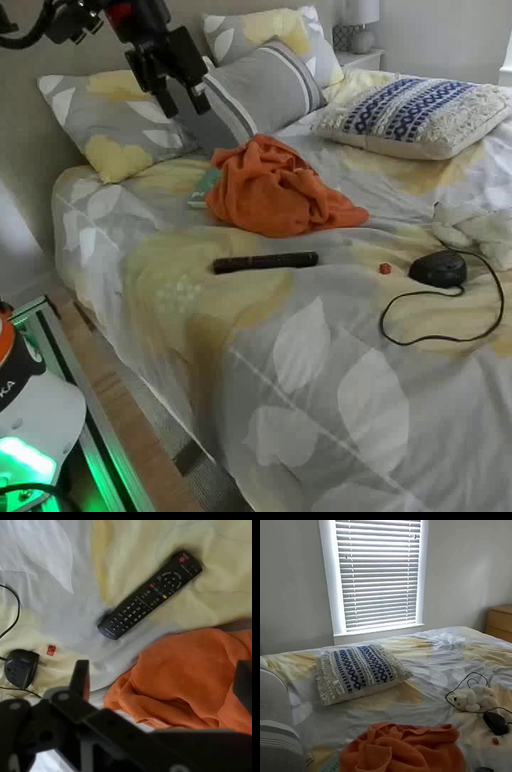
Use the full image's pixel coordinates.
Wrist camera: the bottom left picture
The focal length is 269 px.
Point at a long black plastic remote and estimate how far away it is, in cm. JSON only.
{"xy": [149, 595], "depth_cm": 46.0}
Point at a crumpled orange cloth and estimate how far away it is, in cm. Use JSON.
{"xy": [188, 665], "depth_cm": 44.8}
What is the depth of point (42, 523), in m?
0.450
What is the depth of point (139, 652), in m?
0.533
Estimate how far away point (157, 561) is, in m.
0.439
